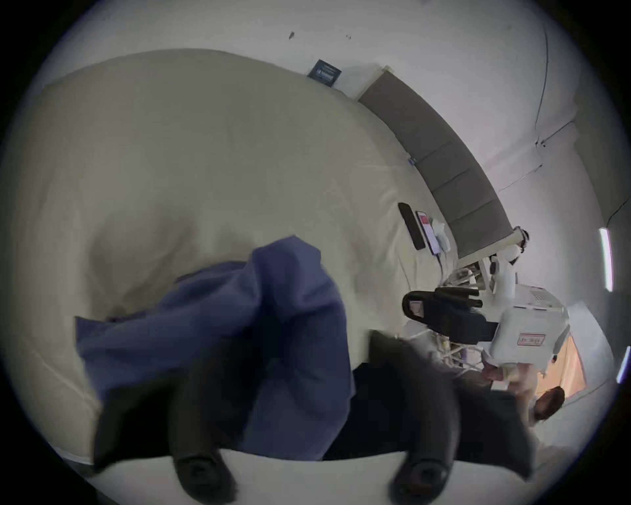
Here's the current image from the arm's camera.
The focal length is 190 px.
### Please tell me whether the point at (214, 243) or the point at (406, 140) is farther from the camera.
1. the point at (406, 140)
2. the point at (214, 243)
1.

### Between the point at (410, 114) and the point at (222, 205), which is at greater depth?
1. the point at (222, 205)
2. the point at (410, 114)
2.

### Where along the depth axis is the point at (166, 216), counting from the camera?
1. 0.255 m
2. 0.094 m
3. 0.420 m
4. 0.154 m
4.

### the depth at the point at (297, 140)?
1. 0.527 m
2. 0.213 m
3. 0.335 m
3.

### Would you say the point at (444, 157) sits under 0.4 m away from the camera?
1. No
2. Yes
1.

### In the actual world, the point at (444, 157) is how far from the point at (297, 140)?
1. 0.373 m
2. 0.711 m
2.

